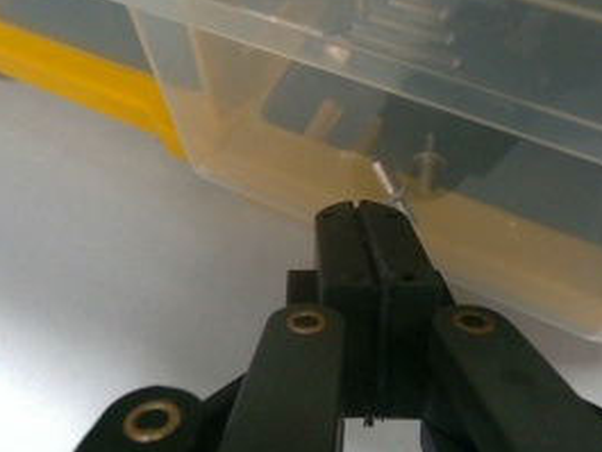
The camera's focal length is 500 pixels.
Of the spot at [305, 373] and the spot at [600, 398], nearest the camera position is the spot at [305, 373].
From the lens, the spot at [325, 191] is about 14 cm away.
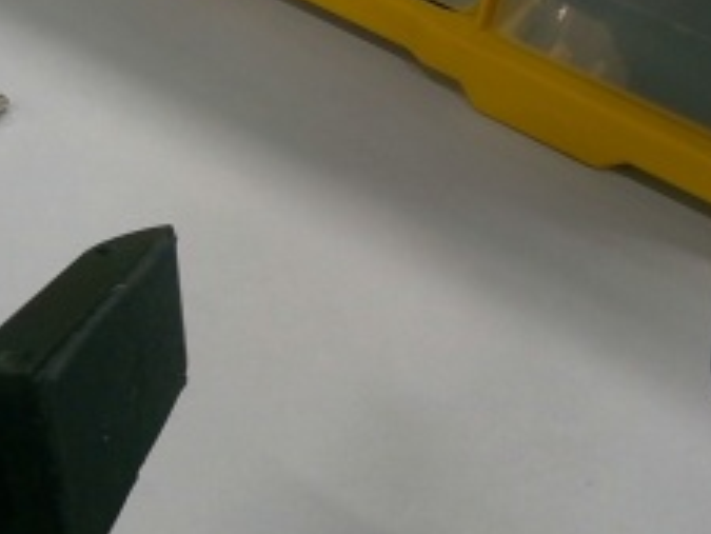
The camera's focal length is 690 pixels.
Of the spot at [203, 459] and the spot at [706, 172], nearest the camera position is the spot at [203, 459].
From the lens, the spot at [355, 206] is about 21 cm away.
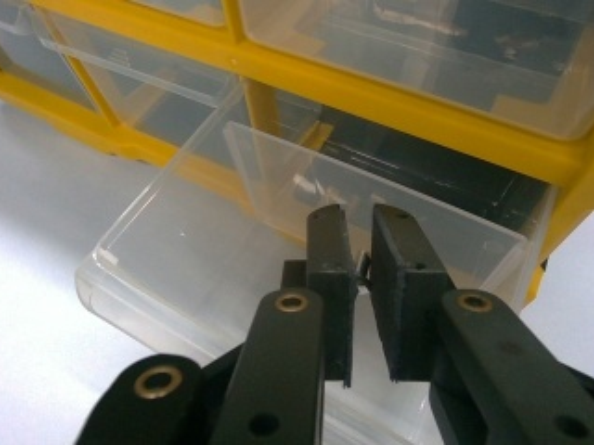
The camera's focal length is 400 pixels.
Of the spot at [154, 397] and the spot at [12, 399], nearest the camera position is the spot at [154, 397].
From the lens, the spot at [275, 375] is about 6 cm away.
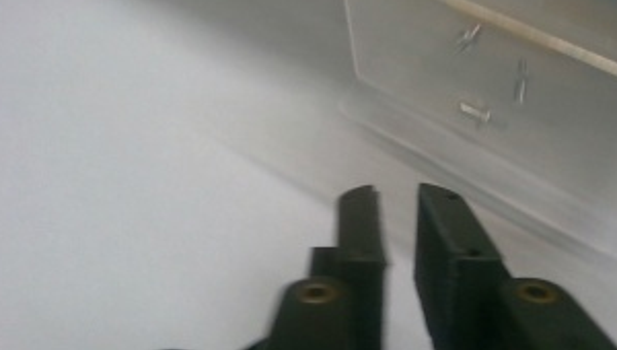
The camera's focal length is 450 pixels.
Of the spot at [467, 336] and the spot at [110, 320], nearest the camera position is the spot at [467, 336].
From the lens, the spot at [288, 260] is about 17 cm away.
